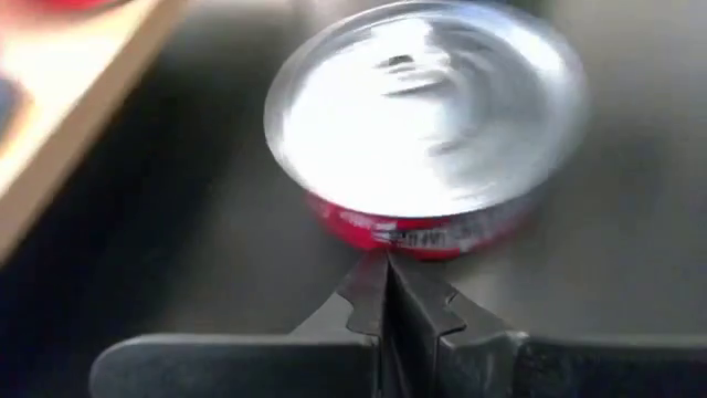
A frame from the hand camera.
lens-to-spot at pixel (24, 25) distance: 13.1 cm
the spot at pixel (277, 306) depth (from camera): 11.1 cm
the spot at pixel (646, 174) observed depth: 11.2 cm
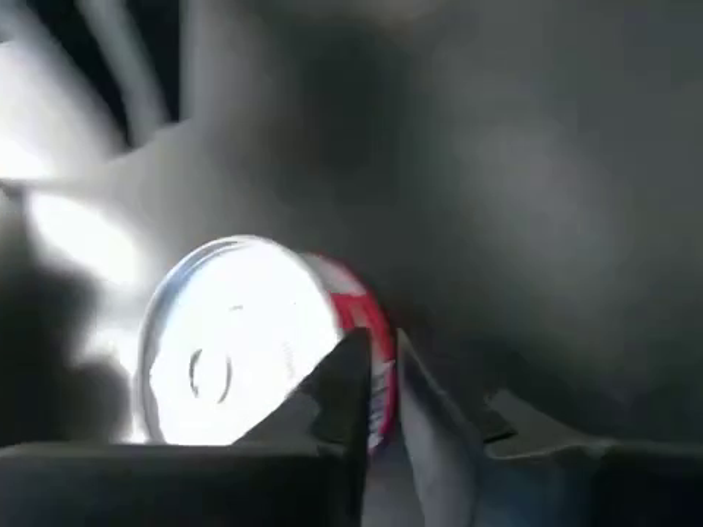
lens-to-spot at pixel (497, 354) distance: 13.3 cm
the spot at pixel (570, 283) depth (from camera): 12.6 cm
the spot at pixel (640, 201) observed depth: 12.1 cm
